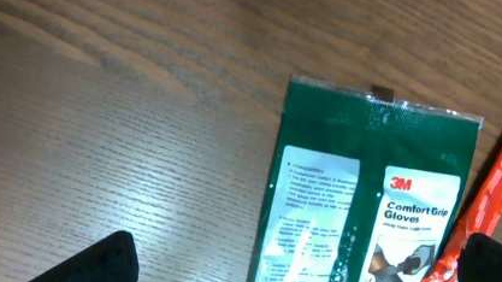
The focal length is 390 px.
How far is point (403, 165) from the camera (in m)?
0.262
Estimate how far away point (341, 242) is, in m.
0.260
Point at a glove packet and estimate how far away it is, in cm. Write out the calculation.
Pixel: (371, 224)
Edge pixels: (263, 203), (444, 243)
Apparent span = √((444 - 263)² + (243 - 203)²) = 185 px
Actual span ≈ 13.1 cm
Depth = focal length × actual span / apparent span = 390 × 13.1 / 185 = 27.6 cm
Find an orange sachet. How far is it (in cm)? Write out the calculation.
Pixel: (485, 205)
Edge pixels: (467, 200), (500, 218)
Apparent span = √((500 - 467)² + (218 - 200)²) = 38 px
Actual span ≈ 2.6 cm
Depth = focal length × actual span / apparent span = 390 × 2.6 / 38 = 26.7 cm
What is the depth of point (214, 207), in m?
0.256
